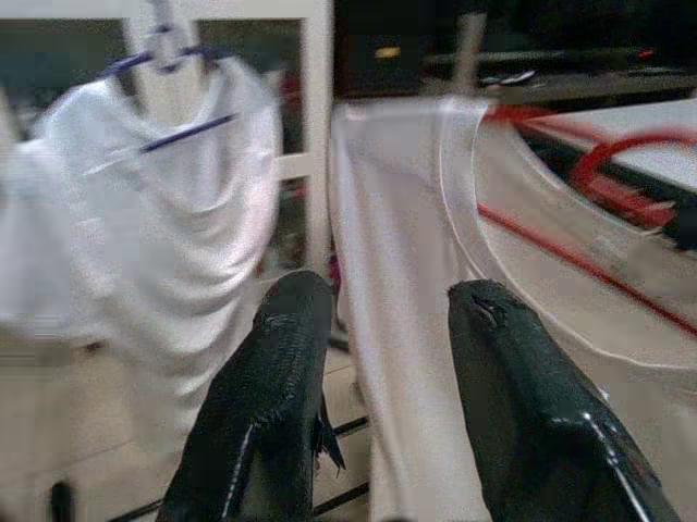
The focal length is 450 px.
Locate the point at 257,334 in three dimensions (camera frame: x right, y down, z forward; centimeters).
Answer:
(-1.6, 1.2, 7.4)

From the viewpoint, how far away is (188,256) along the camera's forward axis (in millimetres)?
541

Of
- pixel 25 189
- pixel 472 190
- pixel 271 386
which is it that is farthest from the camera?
pixel 25 189

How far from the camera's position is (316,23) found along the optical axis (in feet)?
3.012

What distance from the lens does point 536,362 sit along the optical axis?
0.218 ft

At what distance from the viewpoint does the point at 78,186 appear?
483 millimetres

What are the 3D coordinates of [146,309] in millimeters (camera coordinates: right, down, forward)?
(-261, 58, 559)

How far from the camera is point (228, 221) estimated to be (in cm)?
52.4

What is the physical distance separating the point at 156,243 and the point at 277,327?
504 millimetres

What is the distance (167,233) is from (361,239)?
280mm

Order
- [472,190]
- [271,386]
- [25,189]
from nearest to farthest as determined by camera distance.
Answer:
[271,386]
[472,190]
[25,189]

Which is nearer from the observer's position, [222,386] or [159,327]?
[222,386]

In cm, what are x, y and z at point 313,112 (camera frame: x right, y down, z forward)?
(-9.1, -35.0, 102.2)

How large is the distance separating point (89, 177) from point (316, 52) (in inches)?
24.74

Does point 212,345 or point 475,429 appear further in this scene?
point 212,345

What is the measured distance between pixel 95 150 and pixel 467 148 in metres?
0.397

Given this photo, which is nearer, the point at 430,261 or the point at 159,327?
the point at 430,261

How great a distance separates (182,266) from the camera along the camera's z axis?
54.7 centimetres

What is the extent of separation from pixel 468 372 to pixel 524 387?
0.91 inches

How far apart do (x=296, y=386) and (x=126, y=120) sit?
19.16 inches

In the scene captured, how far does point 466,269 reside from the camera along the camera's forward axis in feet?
1.024

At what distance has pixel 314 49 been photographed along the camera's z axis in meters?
0.945

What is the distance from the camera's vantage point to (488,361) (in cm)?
7.4
